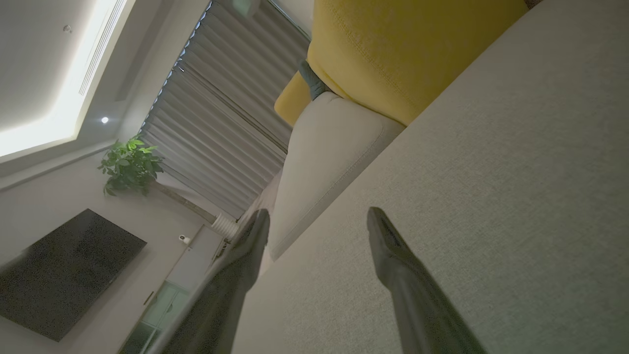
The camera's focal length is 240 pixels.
Q: How far away does the point at 229,299 sit from the point where this was shot?
A. 10 centimeters B. 7 centimeters
A: B
Q: Is the point at 357,74 at a shallower depth than the point at 502,197?
A. No B. Yes
A: A
Q: Quick one: depth of the point at 332,105?
A. 136 centimeters B. 28 centimeters C. 62 centimeters
A: A
Q: Report the depth value at the point at 153,255.
A. 687 centimeters B. 436 centimeters C. 1080 centimeters D. 277 centimeters
A: D
Q: Is it the case that the point at 148,182 lies farther from the camera than the point at 364,125?
A. Yes B. No
A: A
Q: how far is it the point at 502,197 to the point at 332,105
A. 257 centimeters B. 128 centimeters
A: B
